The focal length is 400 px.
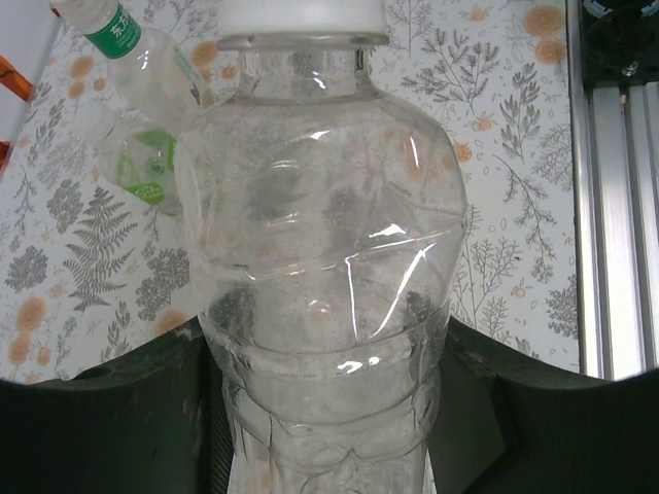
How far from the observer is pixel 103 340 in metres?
0.437

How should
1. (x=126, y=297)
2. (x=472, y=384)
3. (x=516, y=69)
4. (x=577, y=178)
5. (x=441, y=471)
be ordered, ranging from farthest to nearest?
(x=126, y=297) → (x=516, y=69) → (x=577, y=178) → (x=441, y=471) → (x=472, y=384)

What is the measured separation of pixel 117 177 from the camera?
1.171 feet

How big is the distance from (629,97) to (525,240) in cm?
17.3

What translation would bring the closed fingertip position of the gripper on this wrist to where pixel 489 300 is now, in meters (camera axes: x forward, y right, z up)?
(0.204, 0.143, -0.027)

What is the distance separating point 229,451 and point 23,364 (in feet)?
1.529

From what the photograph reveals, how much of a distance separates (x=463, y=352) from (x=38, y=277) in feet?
1.802

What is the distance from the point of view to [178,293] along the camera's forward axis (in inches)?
16.95

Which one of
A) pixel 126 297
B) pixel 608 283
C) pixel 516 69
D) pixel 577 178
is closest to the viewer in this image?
pixel 608 283

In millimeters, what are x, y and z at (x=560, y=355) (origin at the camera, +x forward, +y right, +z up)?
(327, 192, -88)

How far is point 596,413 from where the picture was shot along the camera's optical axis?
45 millimetres

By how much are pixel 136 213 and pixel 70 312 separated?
5.29 inches

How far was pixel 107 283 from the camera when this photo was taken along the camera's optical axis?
458 millimetres

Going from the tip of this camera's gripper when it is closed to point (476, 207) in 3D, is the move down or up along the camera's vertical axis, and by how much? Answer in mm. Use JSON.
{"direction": "up", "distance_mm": 57}

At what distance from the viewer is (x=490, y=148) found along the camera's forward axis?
0.393 meters

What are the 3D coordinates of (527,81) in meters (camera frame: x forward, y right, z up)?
(0.404, 0.204, 0.168)

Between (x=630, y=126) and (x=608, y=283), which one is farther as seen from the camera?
(x=630, y=126)

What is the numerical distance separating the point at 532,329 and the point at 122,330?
1.337 feet

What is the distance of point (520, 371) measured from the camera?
0.075 m

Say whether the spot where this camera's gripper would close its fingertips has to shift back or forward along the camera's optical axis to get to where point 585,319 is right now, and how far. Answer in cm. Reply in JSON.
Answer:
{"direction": "forward", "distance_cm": 18.1}

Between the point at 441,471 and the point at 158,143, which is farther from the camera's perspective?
the point at 158,143

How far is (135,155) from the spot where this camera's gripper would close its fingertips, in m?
0.281

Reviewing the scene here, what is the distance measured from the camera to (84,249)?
1.574 ft

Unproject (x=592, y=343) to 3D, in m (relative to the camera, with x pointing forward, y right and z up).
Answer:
(0.324, 0.217, -0.077)

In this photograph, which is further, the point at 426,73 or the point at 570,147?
the point at 426,73

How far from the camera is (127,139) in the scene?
33.7 centimetres

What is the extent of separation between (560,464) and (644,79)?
449mm
